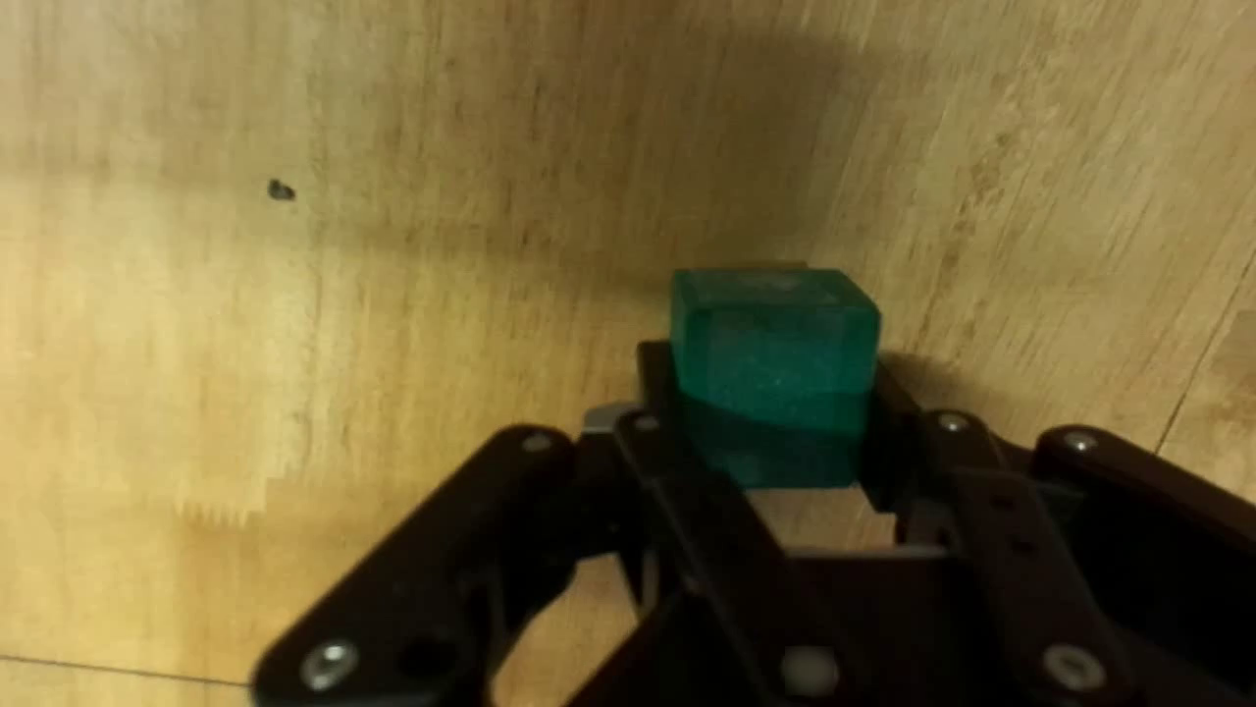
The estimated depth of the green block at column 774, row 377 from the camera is 14.0 cm.
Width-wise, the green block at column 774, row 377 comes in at 3.9 cm.
